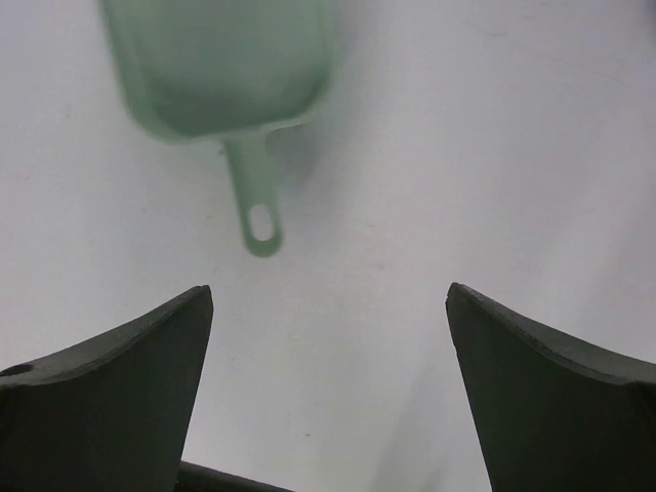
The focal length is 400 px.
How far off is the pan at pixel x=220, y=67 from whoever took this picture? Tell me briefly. In this image, the depth of the pan at pixel x=220, y=67 is roughly 273 mm.
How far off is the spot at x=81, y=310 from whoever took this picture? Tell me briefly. In this image, the depth of the spot at x=81, y=310 is roughly 297 mm.
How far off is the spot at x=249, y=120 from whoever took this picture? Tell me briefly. In this image, the depth of the spot at x=249, y=120 is roughly 280 mm.
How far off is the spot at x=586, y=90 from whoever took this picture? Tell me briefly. In this image, the depth of the spot at x=586, y=90 is roughly 289 mm.
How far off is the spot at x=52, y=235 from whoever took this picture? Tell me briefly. In this image, the depth of the spot at x=52, y=235 is roughly 286 mm.
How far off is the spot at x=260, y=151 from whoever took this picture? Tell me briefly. In this image, the depth of the spot at x=260, y=151 is roughly 284 mm.
